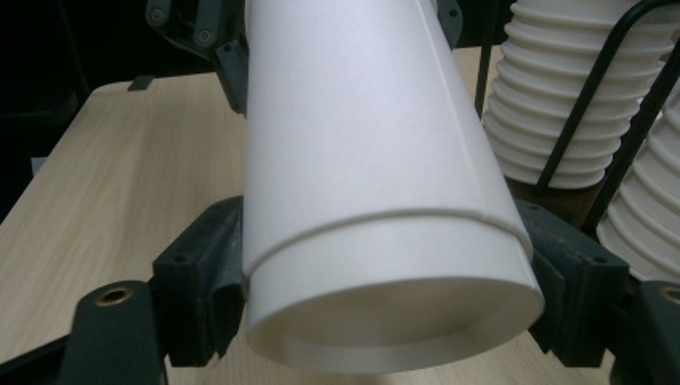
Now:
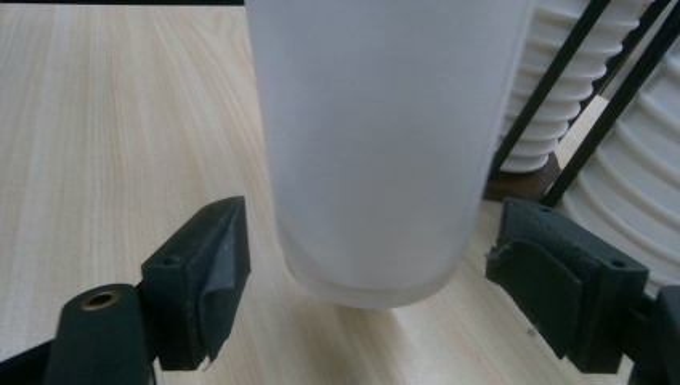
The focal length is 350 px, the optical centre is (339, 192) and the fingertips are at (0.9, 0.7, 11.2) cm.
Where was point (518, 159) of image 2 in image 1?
[568, 176]
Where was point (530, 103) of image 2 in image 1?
[567, 125]
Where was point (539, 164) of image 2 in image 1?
[594, 180]
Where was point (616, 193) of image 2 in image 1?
[653, 199]
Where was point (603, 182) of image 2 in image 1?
[642, 190]
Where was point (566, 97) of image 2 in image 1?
[607, 117]
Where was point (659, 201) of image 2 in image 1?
out of view
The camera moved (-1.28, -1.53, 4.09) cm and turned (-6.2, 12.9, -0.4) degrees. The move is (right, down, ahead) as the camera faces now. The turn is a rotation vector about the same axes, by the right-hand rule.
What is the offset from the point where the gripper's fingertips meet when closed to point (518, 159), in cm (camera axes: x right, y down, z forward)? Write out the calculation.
In image 1: (568, 176)
Lens distortion: small
Corrected for the turn = (568, 176) rotated by (6.2, -12.9, 0.4) degrees = (470, 143)
Disparity in x = 470 - 518 = -48 px
Pixels from centre = 470 - 339 = 131 px
Depth = (focal length * move right - pixels from centre * move ahead) / disparity = (350 * (-1.28) - 131 * 4.09) / (-48) = (-448 - 535.79) / (-48) = -983.79 / (-48) = 20.5 cm
Right of the camera = (x - centre x) * depth / focal length = (518 - 339) * 20.5 / 350 = 10.5 cm
Down from the camera = (y - centre y) * depth / focal length = (159 - 192) * 20.5 / 350 = -1.9 cm
From the fingertips = (right, down, depth) - fingertips = (10.5, -1.9, 20.5) - (0.9, 0.7, 11.2) = (9.6, -2.6, 9.3) cm
Between the fingers? no
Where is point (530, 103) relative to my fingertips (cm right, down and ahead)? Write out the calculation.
In image 1: (567, 125)
Lens distortion: small
Corrected for the turn = (567, 125) rotated by (6.2, -12.9, 0.4) degrees = (472, 96)
Disparity in x = 472 - 530 = -58 px
Pixels from centre = 472 - 339 = 133 px
Depth = (focal length * move right - pixels from centre * move ahead) / disparity = (350 * (-1.28) - 133 * 4.09) / (-58) = (-448 - 543.97) / (-58) = -991.97 / (-58) = 17.1 cm
Right of the camera = (x - centre x) * depth / focal length = (530 - 339) * 17.1 / 350 = 9.3 cm
Down from the camera = (y - centre y) * depth / focal length = (103 - 192) * 17.1 / 350 = -4.3 cm
From the fingertips = (right, down, depth) - fingertips = (9.3, -4.3, 17.1) - (0.9, 0.7, 11.2) = (8.4, -5.0, 5.9) cm
Between the fingers? no
